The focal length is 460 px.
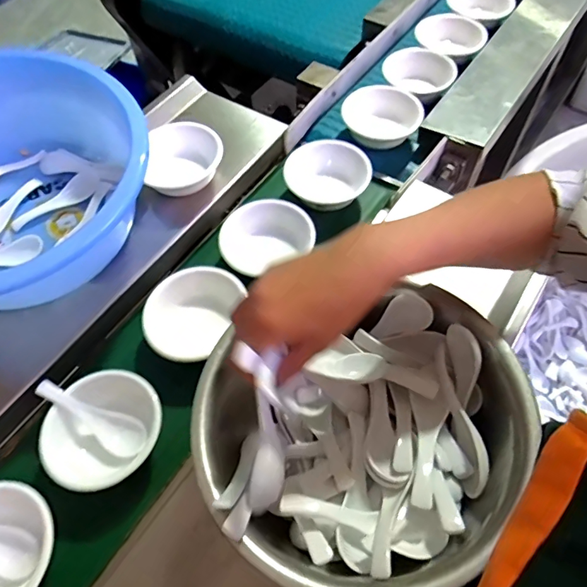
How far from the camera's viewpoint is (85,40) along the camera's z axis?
190.5cm

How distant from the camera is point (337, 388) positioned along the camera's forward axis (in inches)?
15.91

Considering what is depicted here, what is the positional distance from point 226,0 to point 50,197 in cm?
58.2

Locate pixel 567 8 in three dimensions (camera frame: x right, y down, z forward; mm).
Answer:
(519, -540, 874)

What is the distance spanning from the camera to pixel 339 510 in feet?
1.103

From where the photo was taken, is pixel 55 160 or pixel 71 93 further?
pixel 55 160

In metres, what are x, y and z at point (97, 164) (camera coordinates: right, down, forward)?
(-0.259, -0.170, 0.609)

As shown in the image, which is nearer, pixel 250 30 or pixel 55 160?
pixel 55 160

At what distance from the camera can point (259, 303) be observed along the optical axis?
0.309 metres

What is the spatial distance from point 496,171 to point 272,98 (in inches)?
22.81

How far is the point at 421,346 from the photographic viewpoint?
0.405 metres

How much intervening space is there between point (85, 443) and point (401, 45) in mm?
747

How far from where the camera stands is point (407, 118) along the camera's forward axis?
0.671m

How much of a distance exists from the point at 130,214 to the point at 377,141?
1.139 ft

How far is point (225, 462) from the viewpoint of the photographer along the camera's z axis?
35.3 cm

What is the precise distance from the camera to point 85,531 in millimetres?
430

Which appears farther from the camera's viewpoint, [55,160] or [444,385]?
[55,160]

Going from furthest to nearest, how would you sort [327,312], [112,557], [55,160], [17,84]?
[55,160] > [17,84] > [112,557] > [327,312]

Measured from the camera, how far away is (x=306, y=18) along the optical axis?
34.44 inches

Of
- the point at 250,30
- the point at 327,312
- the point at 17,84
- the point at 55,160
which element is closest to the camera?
the point at 327,312

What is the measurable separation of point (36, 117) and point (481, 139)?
57.8 centimetres

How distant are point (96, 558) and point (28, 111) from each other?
0.519m

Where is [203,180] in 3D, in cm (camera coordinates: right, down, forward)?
(-11.7, -14.6, 59.8)
